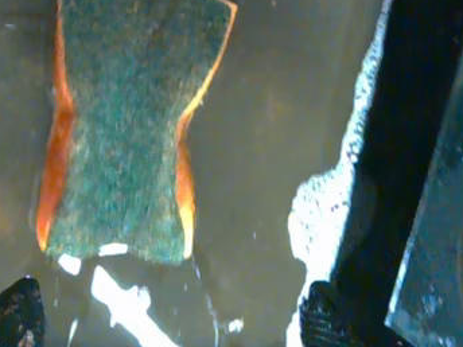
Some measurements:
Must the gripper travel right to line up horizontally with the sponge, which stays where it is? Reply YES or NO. NO.
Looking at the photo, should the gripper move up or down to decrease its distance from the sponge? up
